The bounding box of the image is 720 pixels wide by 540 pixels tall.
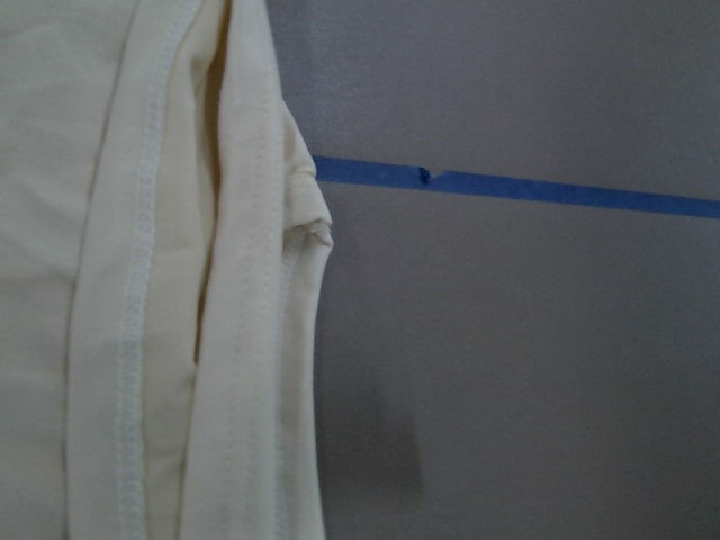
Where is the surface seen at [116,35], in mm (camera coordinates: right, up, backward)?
(-82, 78, -174)

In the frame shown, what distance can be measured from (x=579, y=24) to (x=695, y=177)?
0.340ft

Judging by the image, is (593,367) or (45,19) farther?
(593,367)

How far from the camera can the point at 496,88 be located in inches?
9.55

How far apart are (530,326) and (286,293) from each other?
0.107 metres

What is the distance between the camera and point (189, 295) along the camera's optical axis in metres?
0.165

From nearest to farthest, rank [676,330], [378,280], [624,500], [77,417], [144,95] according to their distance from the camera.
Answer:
[77,417], [144,95], [378,280], [624,500], [676,330]

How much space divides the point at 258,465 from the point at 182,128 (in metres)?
0.110

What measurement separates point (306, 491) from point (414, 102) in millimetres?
159

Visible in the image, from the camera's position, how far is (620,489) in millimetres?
219

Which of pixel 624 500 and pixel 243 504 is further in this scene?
pixel 624 500

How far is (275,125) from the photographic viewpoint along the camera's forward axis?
0.181m

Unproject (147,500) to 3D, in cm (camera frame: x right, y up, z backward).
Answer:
(-6.0, -6.6, -14.7)

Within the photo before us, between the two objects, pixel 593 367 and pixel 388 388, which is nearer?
pixel 388 388

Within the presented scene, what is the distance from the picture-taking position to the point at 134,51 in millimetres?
172

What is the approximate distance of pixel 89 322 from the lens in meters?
0.152

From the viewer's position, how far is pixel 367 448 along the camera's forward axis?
18.0 centimetres

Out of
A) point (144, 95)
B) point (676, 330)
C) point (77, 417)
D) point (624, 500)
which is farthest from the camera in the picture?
point (676, 330)

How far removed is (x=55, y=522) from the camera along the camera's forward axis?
138 millimetres

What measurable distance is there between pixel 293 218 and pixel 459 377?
8.8 centimetres

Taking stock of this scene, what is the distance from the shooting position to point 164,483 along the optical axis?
15.0cm

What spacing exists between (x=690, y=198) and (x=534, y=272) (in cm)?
11.7

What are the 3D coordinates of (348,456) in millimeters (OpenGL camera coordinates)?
(-5, -64, -177)
